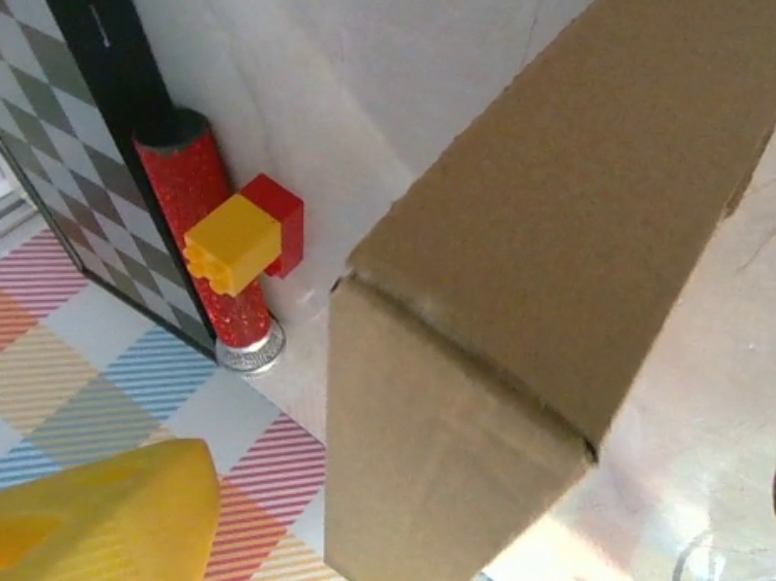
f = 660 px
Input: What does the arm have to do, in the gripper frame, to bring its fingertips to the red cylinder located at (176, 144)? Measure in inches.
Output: left 6.6 inches, down 1.8 inches, forward 10.5 inches
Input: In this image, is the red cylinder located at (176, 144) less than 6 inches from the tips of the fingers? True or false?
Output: false
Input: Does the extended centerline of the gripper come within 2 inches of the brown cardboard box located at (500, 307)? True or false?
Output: true
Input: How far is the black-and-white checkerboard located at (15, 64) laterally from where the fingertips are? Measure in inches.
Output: left 10.4 inches
